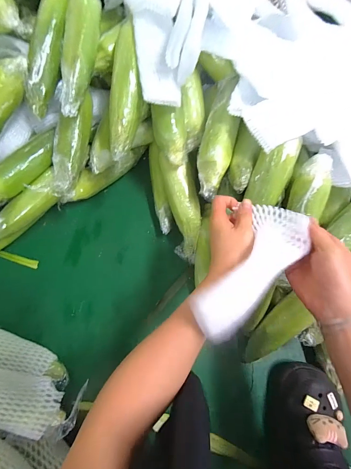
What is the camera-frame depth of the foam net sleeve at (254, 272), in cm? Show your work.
Opposite edges: (292, 210), (207, 340)
True span across the view ≈ 18.7 cm
Span in the image = √((292 − 207)² + (340 − 210)²) = 155 px
Focal length ≈ 260 px
Depth = focal length × true span ÷ span in the image = 260 × 18.7 ÷ 155 = 31.4 cm
